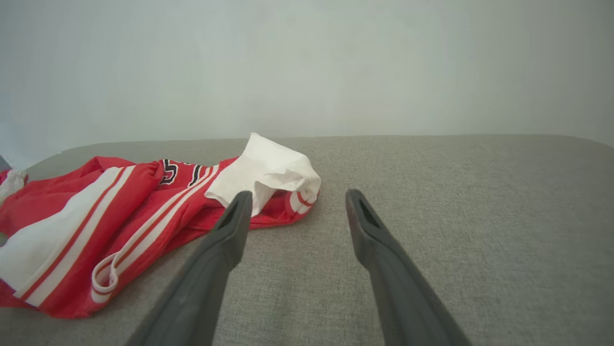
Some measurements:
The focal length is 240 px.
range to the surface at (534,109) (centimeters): 42.4
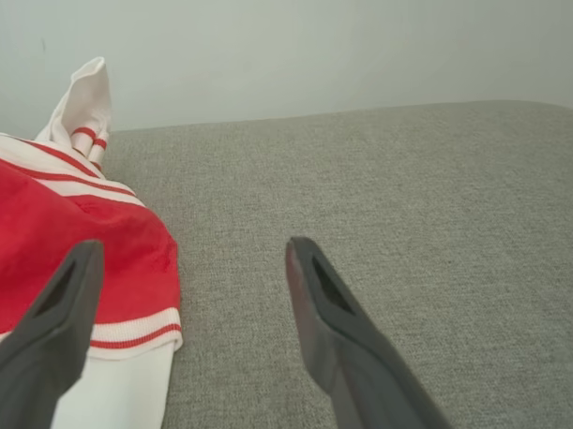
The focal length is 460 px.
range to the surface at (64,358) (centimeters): 7.5
